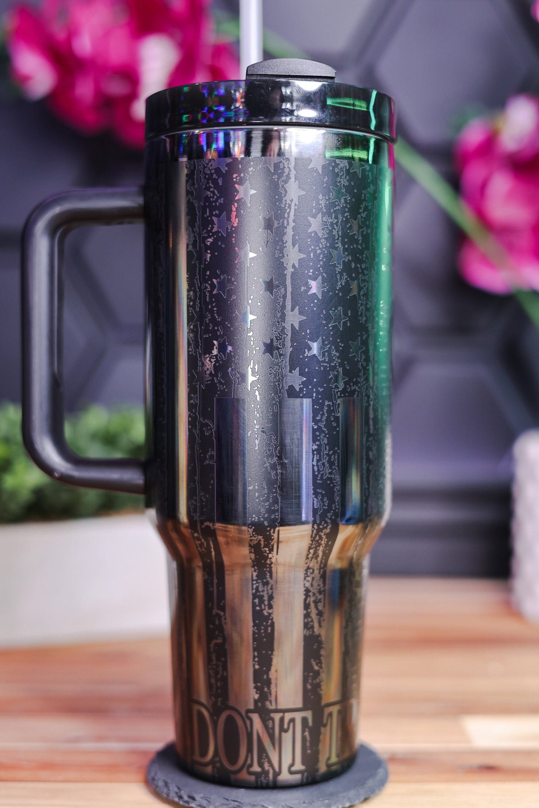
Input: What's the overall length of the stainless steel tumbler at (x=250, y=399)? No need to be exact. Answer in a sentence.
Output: At full length, the stainless steel tumbler at (x=250, y=399) measures close to 27 cm.
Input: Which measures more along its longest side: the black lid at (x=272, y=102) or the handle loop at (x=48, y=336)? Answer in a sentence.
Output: Between the black lid at (x=272, y=102) and the handle loop at (x=48, y=336), the one that would be longer end to end is the handle loop.
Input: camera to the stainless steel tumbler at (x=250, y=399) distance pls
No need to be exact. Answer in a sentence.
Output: The z-distance from the camera to the stainless steel tumbler at (x=250, y=399) is 44 cm.
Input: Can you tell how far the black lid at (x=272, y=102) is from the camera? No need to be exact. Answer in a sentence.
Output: The black lid at (x=272, y=102) lies at roughly 44 cm from the camera.
